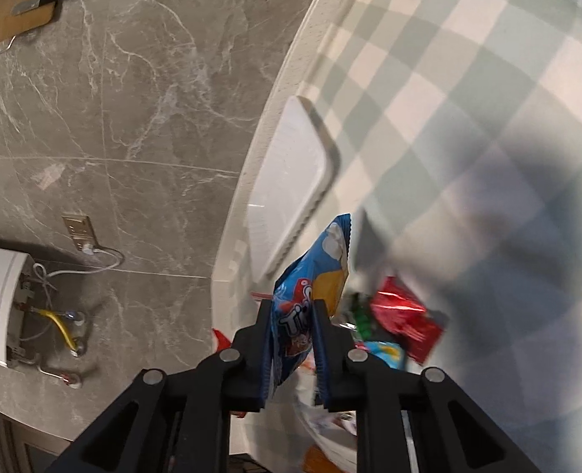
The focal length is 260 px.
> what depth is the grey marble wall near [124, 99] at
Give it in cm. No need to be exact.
32 cm
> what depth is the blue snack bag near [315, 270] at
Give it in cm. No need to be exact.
13 cm
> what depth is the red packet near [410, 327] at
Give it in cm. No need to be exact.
14 cm
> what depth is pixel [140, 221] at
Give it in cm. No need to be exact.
57 cm
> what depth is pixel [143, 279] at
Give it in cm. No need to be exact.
75 cm
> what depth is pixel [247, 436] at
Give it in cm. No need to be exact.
50 cm
